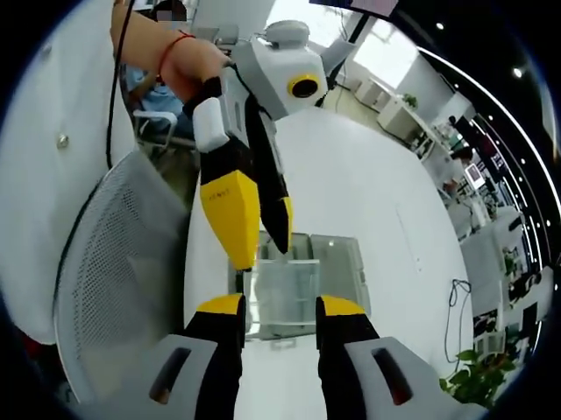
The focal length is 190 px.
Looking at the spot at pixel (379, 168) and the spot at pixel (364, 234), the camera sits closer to the spot at pixel (364, 234).
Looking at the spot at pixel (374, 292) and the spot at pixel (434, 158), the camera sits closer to the spot at pixel (374, 292).
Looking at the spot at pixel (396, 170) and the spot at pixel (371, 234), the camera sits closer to the spot at pixel (371, 234).
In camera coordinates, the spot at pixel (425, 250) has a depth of 48.4 cm.
